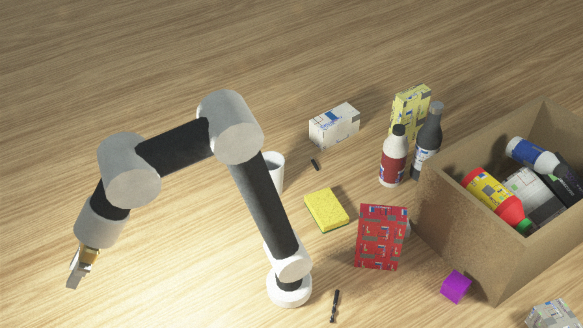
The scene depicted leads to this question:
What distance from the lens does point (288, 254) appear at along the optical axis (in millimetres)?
947

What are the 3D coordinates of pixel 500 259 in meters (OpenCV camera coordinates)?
(0.399, 0.182, 0.963)

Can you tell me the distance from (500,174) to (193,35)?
3.727 ft

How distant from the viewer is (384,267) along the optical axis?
1109 mm

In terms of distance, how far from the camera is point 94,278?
1123 millimetres

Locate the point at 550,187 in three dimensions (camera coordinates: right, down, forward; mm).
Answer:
(568, 52, 1108)

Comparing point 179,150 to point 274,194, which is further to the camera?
point 274,194

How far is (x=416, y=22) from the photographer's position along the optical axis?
1.832 metres

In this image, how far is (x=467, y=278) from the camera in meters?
1.050

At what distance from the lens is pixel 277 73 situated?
1639 mm

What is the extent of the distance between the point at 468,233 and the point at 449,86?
68.3 cm

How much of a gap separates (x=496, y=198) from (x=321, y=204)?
1.322ft

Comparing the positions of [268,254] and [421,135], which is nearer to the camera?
[268,254]

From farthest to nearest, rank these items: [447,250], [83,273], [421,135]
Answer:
1. [421,135]
2. [447,250]
3. [83,273]

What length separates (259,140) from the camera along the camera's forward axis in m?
0.700

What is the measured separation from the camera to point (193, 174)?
1.334 m

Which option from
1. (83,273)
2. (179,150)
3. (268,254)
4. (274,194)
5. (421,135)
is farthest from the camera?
(421,135)

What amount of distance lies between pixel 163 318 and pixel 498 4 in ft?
5.376

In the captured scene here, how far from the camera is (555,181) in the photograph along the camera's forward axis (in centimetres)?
110.7

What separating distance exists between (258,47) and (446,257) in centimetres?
98.4

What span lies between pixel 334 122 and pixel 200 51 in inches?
25.09

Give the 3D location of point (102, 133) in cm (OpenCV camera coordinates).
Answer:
(-54.5, -8.7, 145.7)
